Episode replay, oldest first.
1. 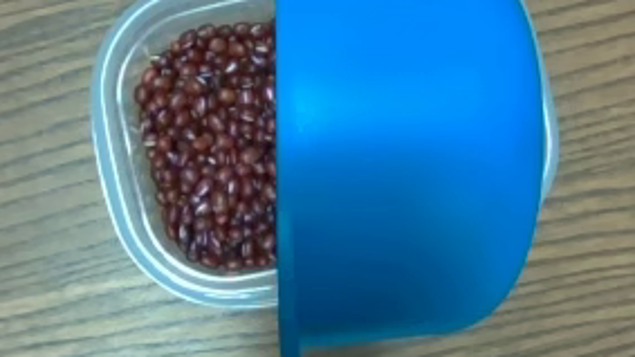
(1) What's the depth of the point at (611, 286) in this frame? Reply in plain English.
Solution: The depth at the point at (611, 286) is 33.1 cm.
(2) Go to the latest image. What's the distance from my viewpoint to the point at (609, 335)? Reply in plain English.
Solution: From the lens, the point at (609, 335) is about 32.8 cm away.
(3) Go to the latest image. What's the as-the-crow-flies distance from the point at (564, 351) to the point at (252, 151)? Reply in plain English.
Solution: The distance from the point at (564, 351) to the point at (252, 151) is 17.1 cm.
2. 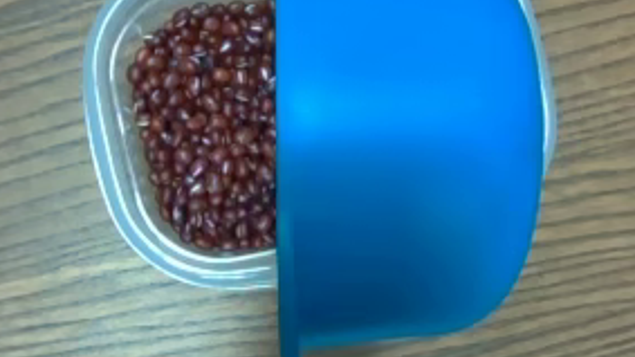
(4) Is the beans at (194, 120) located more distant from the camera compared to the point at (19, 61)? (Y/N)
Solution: N
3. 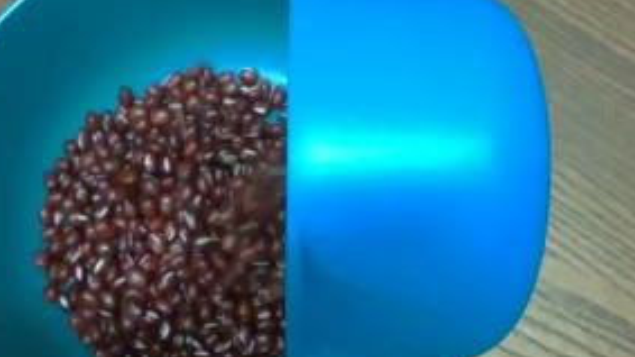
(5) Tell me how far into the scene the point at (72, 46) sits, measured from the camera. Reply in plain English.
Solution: Judging by eye, the point at (72, 46) is 24.4 cm from the camera.
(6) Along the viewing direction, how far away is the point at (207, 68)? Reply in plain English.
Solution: Measured from the camera, the point at (207, 68) is 27.2 cm away.
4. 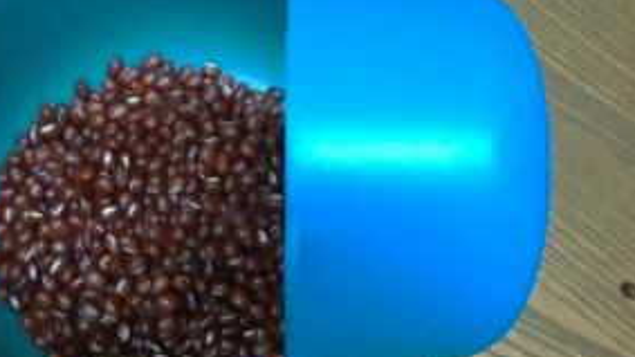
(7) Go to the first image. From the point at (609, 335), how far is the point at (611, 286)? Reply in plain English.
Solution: The straight-line distance between the point at (609, 335) and the point at (611, 286) is 2.3 cm.
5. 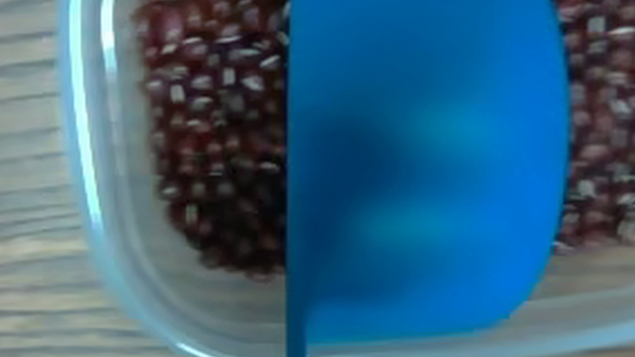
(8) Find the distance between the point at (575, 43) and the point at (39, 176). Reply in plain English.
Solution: Going straight from the point at (575, 43) to the point at (39, 176) covers 15.8 cm.
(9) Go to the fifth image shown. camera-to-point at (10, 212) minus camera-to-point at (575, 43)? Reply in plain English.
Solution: The depth of the point at (10, 212) minus the depth of the point at (575, 43) comes out to 3.2 cm.
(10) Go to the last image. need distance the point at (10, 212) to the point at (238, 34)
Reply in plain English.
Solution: The vector from the point at (10, 212) to the point at (238, 34) has a length of 9.4 cm.
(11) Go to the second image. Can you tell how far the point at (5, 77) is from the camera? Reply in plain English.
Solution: From where the picture was taken, the point at (5, 77) is about 31.5 cm away.
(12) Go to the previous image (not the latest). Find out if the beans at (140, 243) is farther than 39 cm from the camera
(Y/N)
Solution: N
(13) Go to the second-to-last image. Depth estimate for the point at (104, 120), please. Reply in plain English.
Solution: The z-distance from the camera to the point at (104, 120) is 25.4 cm.
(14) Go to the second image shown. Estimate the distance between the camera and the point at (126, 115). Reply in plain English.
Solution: The distance from the camera to the point at (126, 115) is 25.6 cm.
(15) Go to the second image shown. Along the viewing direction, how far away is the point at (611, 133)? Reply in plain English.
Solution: Along the camera's viewing axis, the point at (611, 133) is 33.6 cm out.
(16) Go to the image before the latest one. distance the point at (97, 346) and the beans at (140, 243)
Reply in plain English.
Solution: The real-world distance between the point at (97, 346) and the beans at (140, 243) is approximately 3.7 cm.
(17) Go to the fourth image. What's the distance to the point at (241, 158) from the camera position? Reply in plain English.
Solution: The point at (241, 158) lies at roughly 25.9 cm from the camera.
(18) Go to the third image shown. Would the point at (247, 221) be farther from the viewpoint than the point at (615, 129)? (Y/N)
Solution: N
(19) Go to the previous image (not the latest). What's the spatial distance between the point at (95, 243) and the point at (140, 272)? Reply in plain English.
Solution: The real-world distance between the point at (95, 243) and the point at (140, 272) is approximately 1.8 cm.
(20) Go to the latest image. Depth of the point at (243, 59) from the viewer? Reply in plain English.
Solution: Along the camera's viewing axis, the point at (243, 59) is 18.6 cm out.
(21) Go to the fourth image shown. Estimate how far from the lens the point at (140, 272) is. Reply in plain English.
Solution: The distance from the camera to the point at (140, 272) is 24.1 cm.
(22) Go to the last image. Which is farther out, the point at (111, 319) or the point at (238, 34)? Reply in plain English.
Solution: As for the point at (111, 319) and the point at (238, 34), the farther away is the point at (111, 319).
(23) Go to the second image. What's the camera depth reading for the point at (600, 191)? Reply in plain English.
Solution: The camera's distance to the point at (600, 191) comes out to 33.3 cm.
